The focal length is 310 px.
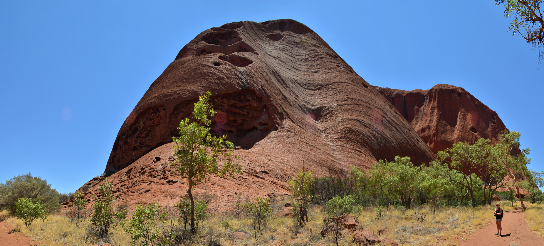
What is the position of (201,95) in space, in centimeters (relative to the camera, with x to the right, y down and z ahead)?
(-230, -88, 1008)

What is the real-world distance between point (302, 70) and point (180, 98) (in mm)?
21717

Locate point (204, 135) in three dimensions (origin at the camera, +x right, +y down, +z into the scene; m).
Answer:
(-2.02, 0.37, 9.27)

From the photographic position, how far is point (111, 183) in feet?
35.1

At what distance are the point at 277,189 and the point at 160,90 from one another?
54.2 feet

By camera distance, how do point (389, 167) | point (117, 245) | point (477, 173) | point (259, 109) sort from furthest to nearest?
point (477, 173) → point (259, 109) → point (389, 167) → point (117, 245)

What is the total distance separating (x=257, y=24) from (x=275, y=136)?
2991 centimetres

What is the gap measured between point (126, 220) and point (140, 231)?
2481mm

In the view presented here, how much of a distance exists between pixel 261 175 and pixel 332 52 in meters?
34.7

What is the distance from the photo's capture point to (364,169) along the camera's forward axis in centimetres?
2628

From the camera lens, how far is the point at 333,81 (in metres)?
39.3

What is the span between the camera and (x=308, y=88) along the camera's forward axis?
1517 inches

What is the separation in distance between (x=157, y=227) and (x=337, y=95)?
29915 millimetres

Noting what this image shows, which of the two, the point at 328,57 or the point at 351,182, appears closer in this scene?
the point at 351,182

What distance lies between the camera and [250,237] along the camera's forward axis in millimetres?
9008

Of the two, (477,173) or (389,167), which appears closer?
(389,167)

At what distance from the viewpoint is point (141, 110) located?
88.2ft

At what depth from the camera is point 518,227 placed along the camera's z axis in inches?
454

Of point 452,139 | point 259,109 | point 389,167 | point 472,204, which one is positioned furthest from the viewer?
point 452,139

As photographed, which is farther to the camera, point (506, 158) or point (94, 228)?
point (506, 158)

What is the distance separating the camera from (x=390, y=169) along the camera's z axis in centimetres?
1986

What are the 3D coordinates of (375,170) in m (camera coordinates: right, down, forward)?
(6.28, 2.89, 18.89)

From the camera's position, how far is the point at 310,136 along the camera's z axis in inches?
1099
